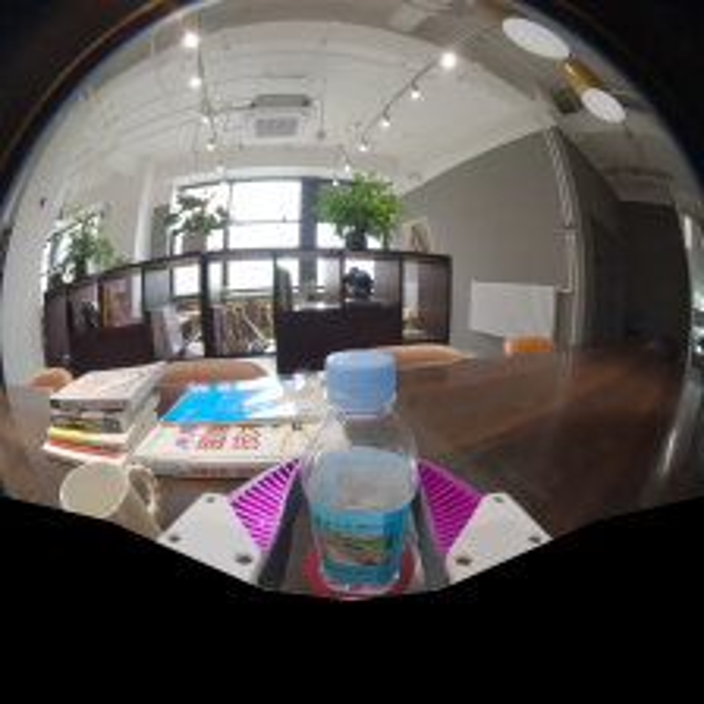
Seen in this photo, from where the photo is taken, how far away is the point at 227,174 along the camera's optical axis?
4518 mm

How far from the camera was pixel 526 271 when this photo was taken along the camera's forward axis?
8.828 ft

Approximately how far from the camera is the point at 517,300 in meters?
2.830

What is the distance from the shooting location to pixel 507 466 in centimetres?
28.3

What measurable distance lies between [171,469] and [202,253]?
1234mm

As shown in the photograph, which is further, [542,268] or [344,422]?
[542,268]

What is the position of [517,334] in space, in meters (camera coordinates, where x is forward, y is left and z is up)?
(2.861, -1.956, 0.195)

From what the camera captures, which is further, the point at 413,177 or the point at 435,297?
the point at 413,177

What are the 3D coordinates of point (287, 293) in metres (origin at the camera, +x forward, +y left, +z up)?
(1.383, 0.339, 0.297)

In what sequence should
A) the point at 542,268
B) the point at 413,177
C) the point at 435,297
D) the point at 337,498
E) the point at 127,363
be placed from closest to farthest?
the point at 337,498 → the point at 127,363 → the point at 435,297 → the point at 542,268 → the point at 413,177

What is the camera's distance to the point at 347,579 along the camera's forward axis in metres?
0.128

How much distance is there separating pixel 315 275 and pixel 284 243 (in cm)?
98.0

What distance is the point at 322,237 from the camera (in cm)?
558.5

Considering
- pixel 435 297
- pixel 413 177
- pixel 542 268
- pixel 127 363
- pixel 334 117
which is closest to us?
pixel 127 363

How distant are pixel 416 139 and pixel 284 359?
5.019 meters

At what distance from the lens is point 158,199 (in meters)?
4.173

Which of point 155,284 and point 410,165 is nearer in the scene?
point 155,284

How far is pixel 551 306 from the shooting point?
2.354 meters

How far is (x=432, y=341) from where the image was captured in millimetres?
1625

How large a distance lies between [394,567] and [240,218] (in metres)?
6.183

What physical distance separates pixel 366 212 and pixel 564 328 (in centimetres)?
238.4

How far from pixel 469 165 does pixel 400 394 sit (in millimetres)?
4373

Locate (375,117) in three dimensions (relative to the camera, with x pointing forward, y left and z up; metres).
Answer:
(3.390, -0.388, 3.996)
